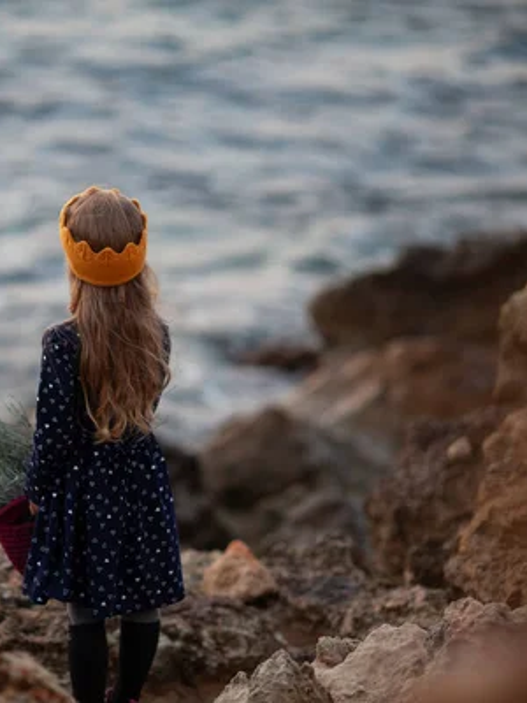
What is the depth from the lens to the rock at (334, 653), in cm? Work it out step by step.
Edges: (315, 646), (357, 646)
Actual size parallel to the image plane ≈ 11.7 cm
Size in the image = 357 - 315 = 42 px
Focal length ≈ 1420 px
Distance from the camera = focal length * actual size / size in the image = 1420 * 11.7 / 42 = 395.6 cm
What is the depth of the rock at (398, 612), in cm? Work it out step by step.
Edges: (342, 617), (448, 601)
Actual size parallel to the image plane ≈ 35.5 cm
Size in the image = sqrt((448 - 342)^2 + (617 - 601)^2) = 107 px
Distance from the camera = focal length * actual size / size in the image = 1420 * 35.5 / 107 = 471.1 cm
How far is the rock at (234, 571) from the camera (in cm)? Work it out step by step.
Edges: (227, 545), (274, 592)
Actual size parallel to the image plane ≈ 23.7 cm
Size in the image = sqrt((274 - 227)^2 + (592 - 545)^2) = 66 px
Distance from the camera = focal length * actual size / size in the image = 1420 * 23.7 / 66 = 509.9 cm
